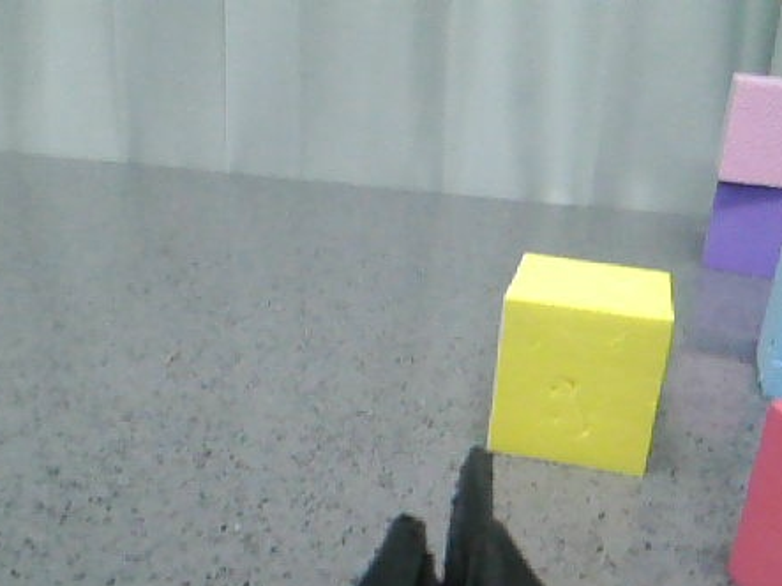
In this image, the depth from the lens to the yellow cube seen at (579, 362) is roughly 12.2in.
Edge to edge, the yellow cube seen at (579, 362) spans 2.3in.
